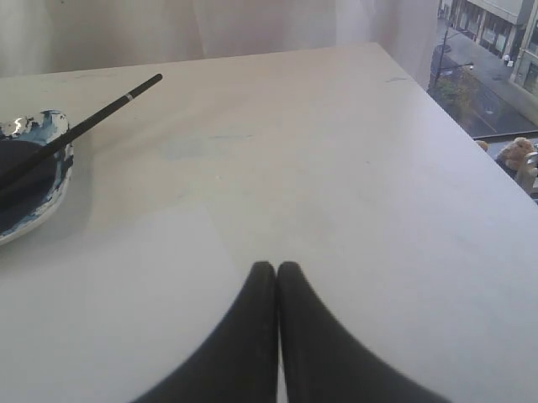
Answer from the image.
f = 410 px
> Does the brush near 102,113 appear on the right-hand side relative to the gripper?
No.
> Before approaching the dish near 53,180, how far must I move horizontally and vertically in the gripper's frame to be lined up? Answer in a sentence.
The in-plane displacement from the gripper axis to the dish near 53,180 amounts to 7.7 inches left and 2.3 inches down.
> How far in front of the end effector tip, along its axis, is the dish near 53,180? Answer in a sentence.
Along the tool axis, the dish near 53,180 sits beyond the tool tip by 10.4 inches.
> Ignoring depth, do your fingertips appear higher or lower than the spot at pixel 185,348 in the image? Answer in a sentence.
In the image, the fingertips appear higher than the spot at pixel 185,348.
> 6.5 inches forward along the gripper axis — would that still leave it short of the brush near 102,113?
Yes.
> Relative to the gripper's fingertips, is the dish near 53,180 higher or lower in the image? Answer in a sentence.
The dish near 53,180 is higher in the image.
